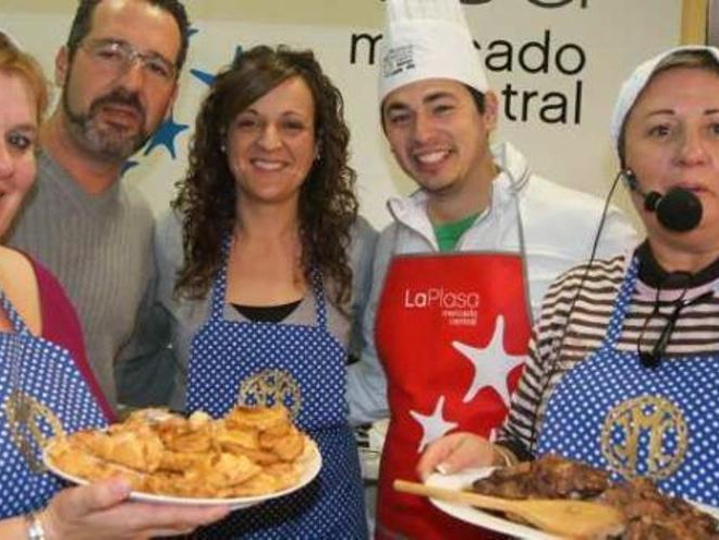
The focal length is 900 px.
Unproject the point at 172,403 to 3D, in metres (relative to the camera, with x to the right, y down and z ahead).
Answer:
(-0.46, 0.33, 2.21)

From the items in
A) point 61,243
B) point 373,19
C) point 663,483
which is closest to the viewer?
point 663,483

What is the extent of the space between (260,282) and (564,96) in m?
1.30

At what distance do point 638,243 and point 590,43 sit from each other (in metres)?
1.31

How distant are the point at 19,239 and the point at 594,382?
1220 millimetres

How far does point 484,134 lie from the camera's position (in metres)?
2.13

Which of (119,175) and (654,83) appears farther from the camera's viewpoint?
(119,175)

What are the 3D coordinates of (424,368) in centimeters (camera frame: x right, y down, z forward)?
(14, 22, 201)

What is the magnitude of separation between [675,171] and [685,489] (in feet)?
1.62

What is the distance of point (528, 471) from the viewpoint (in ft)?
4.41

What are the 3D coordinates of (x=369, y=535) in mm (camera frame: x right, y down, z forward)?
(27, 690, 2358)

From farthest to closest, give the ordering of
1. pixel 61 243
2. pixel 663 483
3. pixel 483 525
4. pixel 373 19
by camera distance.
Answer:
pixel 373 19
pixel 61 243
pixel 663 483
pixel 483 525

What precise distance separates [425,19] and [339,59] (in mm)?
740

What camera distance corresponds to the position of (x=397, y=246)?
2.18 meters

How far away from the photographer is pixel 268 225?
2.19 metres

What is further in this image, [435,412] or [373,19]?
[373,19]

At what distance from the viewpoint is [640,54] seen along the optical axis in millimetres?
2862

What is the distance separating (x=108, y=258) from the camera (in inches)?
79.4

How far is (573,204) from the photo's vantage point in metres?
2.06

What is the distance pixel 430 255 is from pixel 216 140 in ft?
1.96

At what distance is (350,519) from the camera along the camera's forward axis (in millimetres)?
2065

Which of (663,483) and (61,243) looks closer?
(663,483)

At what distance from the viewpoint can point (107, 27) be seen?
79.3 inches
